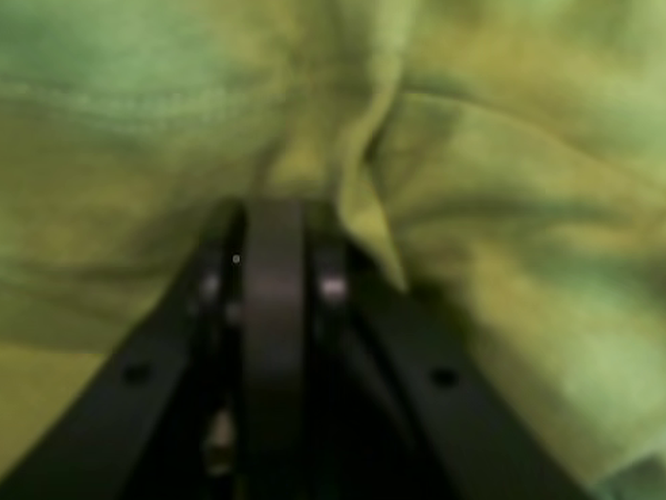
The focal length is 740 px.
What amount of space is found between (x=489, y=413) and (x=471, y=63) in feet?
0.155

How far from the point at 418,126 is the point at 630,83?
27 millimetres

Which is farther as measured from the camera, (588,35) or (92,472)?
(588,35)

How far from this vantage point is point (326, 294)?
0.094m

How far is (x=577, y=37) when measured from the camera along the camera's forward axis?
3.93 inches

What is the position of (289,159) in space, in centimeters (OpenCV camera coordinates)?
(-0.6, -1.2, 10.3)

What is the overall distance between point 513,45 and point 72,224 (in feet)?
0.209

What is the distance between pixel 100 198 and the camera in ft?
0.335

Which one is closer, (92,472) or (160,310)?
(92,472)

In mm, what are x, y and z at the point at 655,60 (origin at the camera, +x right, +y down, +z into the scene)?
(41, -24, 100)

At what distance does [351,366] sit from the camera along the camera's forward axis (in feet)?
0.288

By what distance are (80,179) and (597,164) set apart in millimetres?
69

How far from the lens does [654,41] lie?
0.329 ft

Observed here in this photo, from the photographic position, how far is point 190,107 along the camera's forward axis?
100 millimetres

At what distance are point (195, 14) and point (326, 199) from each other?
0.029 metres

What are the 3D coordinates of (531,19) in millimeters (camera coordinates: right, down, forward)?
(25, -29, 100)

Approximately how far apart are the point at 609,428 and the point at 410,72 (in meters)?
0.054

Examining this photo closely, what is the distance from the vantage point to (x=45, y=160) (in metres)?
0.101

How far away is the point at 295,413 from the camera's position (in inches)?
3.61

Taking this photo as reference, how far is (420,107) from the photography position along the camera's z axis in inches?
3.97

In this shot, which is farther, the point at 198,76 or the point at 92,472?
the point at 198,76
